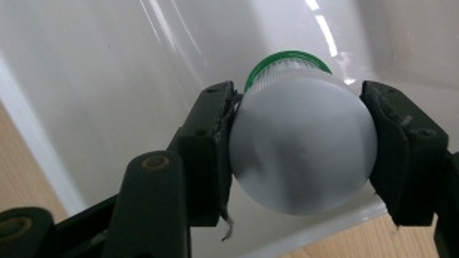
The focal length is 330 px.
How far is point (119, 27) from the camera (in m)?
0.211
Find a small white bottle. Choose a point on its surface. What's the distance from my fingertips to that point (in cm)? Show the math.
Where the fingertips would meet: pixel (297, 109), depth ≈ 11.2 cm
Small white bottle: pixel (301, 140), depth ≈ 8.5 cm
Ahead = object depth − fingertip depth = 8.5 − 11.2 = -2.7 cm
Right of the fingertips ≈ -0.1 cm
Down from the fingertips ≈ 0.7 cm
Straight-line distance = √(ahead² + right² + down²) = √((-2.7)² + (-0.1)² + 0.7²) = 2.8 cm
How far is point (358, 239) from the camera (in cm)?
25.4
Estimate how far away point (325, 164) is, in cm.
8.6
